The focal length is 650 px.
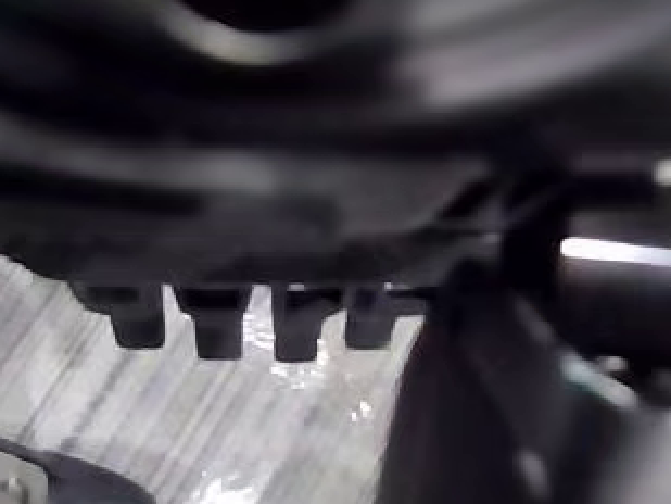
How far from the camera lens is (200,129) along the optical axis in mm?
52

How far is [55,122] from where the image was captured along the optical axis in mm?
50

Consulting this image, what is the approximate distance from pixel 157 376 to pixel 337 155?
1.820 ft

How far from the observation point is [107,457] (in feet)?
1.765

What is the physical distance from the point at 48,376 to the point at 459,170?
561 mm

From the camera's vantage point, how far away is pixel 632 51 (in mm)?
50

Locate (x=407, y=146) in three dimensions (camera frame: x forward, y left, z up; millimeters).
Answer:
(53, -5, 8)

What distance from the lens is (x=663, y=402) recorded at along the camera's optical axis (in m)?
0.043

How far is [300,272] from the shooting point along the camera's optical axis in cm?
6.8

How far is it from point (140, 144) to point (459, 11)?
2.4 centimetres

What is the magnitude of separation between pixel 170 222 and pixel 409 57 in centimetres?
2.3

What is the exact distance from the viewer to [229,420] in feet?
1.918

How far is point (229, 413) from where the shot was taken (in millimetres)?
586

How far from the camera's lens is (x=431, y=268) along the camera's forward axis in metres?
0.065

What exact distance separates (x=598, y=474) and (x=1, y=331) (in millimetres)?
586

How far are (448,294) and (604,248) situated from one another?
13 millimetres

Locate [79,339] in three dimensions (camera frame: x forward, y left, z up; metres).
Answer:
(0.556, 0.228, -0.076)

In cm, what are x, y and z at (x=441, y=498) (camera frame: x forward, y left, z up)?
(5.4, -0.9, -2.1)
